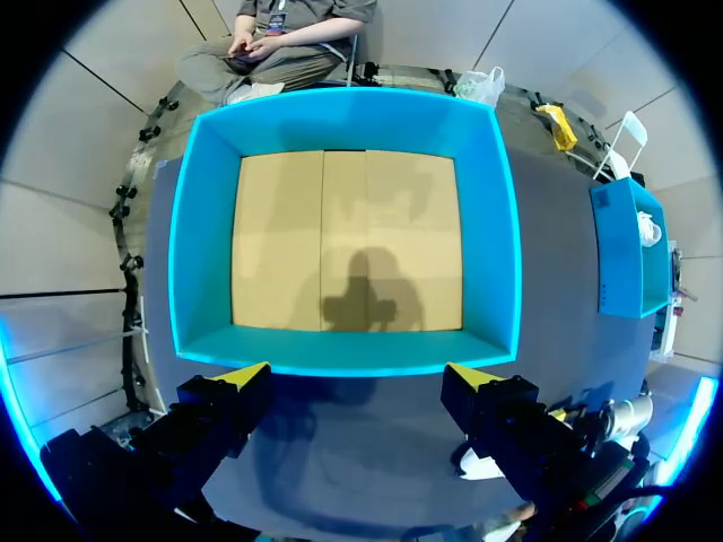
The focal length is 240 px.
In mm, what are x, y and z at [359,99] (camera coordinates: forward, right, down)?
(220, 1, -202)

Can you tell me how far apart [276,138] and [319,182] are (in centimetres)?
9.7

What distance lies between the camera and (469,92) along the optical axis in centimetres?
102.9

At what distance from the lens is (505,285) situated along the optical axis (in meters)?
0.225

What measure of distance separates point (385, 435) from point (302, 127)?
494mm

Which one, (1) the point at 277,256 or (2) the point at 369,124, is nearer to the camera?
(2) the point at 369,124

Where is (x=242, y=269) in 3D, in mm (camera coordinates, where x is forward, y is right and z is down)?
(337, -180, -11)

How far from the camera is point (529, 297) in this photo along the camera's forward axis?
346 millimetres

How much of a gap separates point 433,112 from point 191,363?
0.546 m

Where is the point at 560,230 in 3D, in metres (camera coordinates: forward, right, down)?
(0.348, 0.406, -0.092)

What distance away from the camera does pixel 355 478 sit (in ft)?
1.118

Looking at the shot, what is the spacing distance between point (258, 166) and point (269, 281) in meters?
0.190

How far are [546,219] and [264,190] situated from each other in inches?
20.00

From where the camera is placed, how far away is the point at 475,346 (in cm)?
24.9

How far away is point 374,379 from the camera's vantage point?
34.2 centimetres

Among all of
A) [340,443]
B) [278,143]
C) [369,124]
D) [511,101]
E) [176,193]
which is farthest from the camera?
[511,101]

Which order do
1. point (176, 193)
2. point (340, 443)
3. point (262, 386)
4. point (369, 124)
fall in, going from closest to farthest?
point (262, 386)
point (176, 193)
point (369, 124)
point (340, 443)

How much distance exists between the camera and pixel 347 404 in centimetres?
34.1

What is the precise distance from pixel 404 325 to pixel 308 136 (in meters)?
0.309

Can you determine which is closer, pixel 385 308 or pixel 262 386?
pixel 262 386

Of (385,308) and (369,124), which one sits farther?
(385,308)

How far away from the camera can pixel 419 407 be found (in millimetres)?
343

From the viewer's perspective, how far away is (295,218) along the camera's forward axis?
337 millimetres
